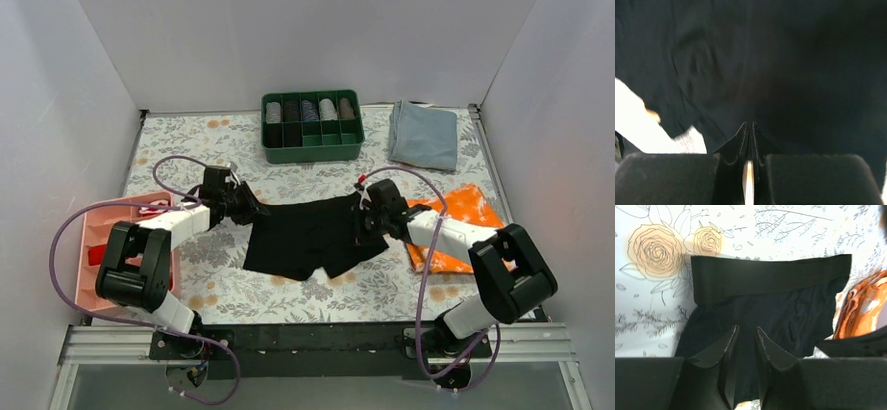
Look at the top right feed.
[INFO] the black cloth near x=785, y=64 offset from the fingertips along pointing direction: 3.0 cm
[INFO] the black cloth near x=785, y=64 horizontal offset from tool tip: right: 2.9 cm
